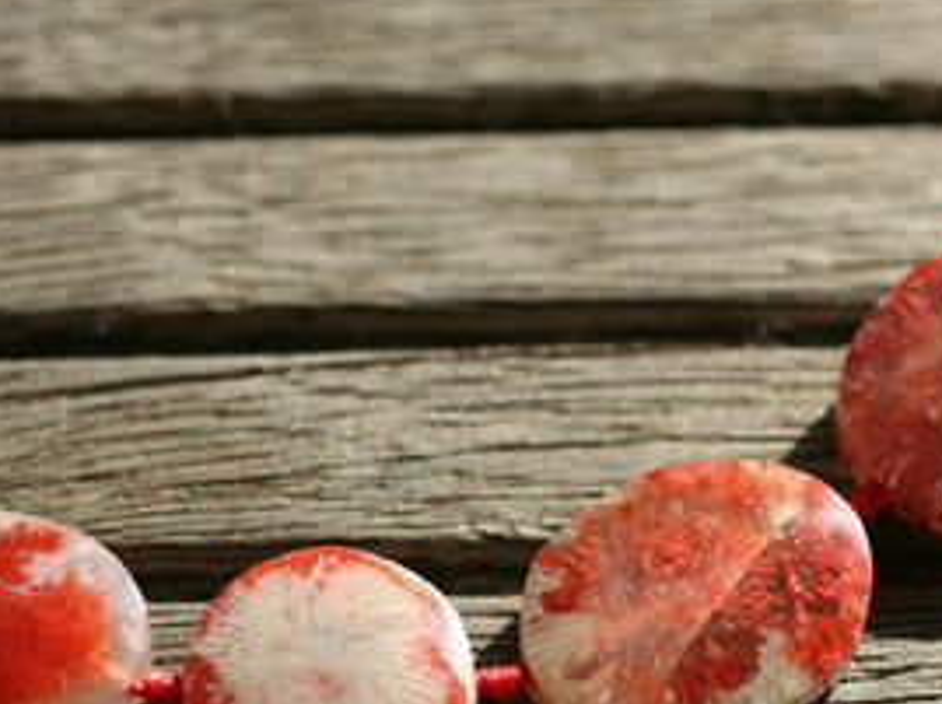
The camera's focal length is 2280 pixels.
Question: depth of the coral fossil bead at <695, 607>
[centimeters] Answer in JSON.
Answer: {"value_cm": 14.7}

